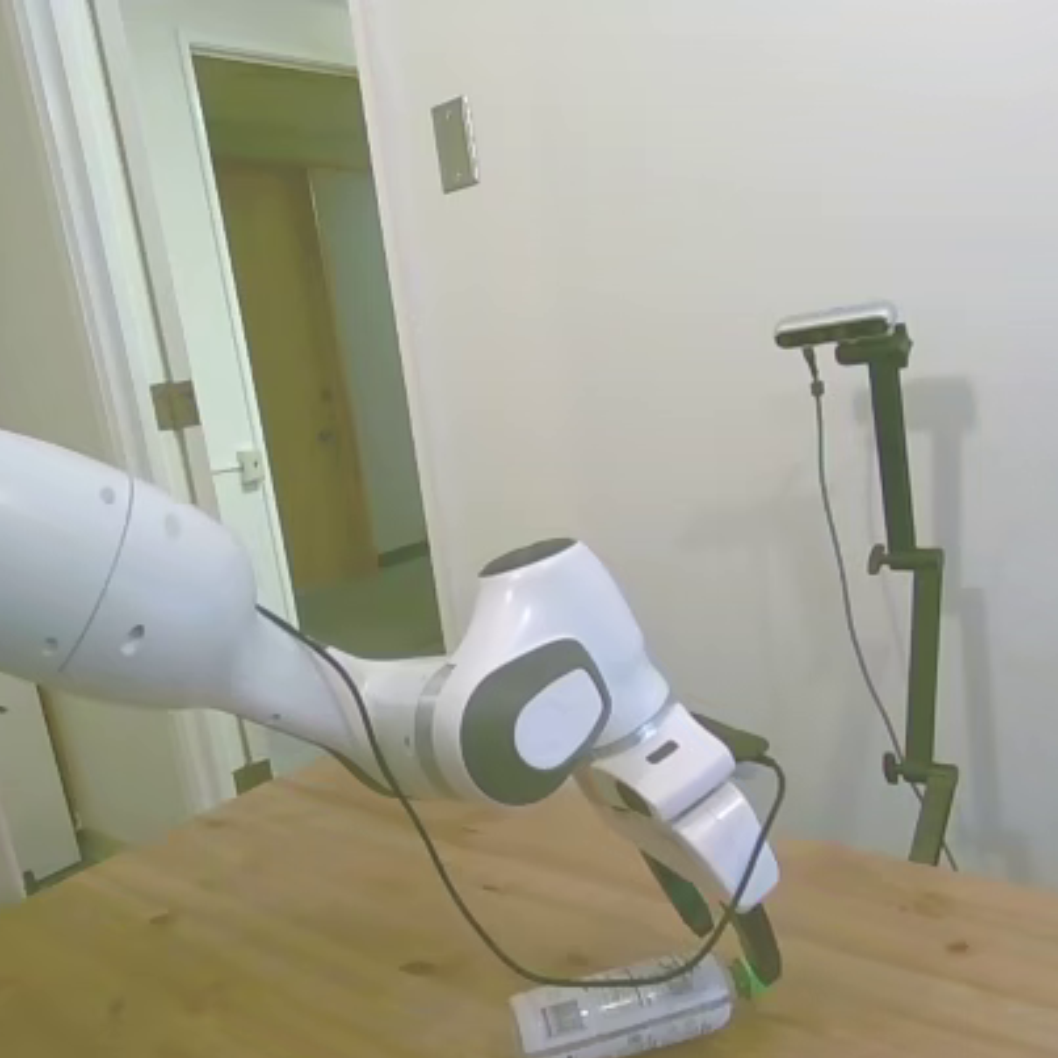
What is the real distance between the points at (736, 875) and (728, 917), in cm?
7.8
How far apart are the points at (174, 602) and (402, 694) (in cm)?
20.6
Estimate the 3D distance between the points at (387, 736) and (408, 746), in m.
0.024
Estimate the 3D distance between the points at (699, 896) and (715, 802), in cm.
18.5
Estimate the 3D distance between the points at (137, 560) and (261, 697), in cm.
17.5
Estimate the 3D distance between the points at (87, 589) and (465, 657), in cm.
23.5
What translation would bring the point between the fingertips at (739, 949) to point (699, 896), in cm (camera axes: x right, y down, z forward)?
-2.4, -3.1, 3.0
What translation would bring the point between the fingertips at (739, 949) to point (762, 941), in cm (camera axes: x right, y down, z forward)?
0.3, -2.4, -6.0
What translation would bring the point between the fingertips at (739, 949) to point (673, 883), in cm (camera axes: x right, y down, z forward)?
-4.5, -4.4, 2.0
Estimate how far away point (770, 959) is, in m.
0.720
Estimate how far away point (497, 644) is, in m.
0.620
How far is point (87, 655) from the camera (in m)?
0.465
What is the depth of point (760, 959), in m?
0.715
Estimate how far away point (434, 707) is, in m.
0.616
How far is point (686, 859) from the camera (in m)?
0.686
